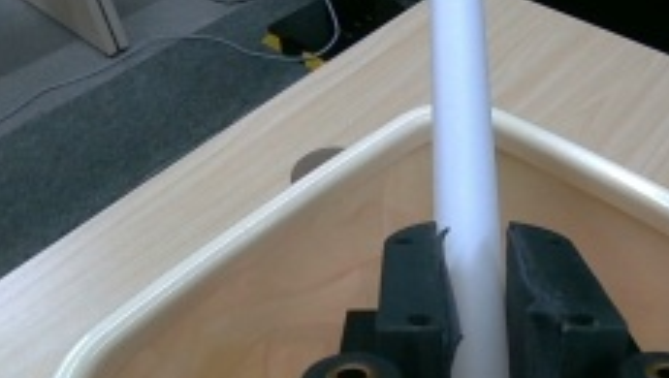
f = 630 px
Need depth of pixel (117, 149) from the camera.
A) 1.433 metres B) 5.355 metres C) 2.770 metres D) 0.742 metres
A
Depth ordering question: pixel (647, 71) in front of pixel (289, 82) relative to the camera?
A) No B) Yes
B
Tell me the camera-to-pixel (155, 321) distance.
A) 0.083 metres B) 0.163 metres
B
